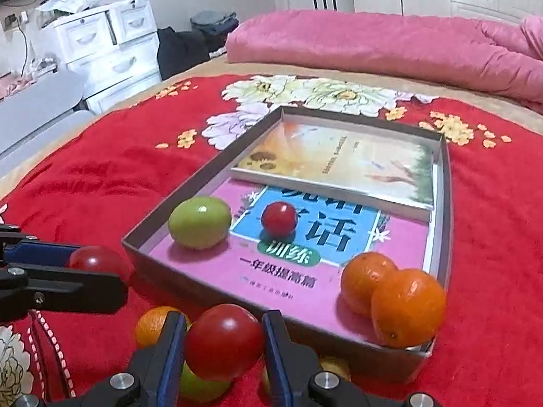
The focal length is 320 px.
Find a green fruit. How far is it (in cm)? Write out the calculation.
Pixel: (198, 222)
Edges: (168, 223), (231, 223)
Apparent size = 231 − 168 = 63 px
Actual size ≈ 4.9 cm
Depth = focal length × actual size ÷ apparent size = 320 × 4.9 ÷ 63 = 24.9 cm
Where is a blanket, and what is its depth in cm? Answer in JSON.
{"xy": [326, 39], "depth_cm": 65.2}
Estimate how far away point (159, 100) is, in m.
0.588
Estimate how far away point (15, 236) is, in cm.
15.0
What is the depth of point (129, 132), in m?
0.472
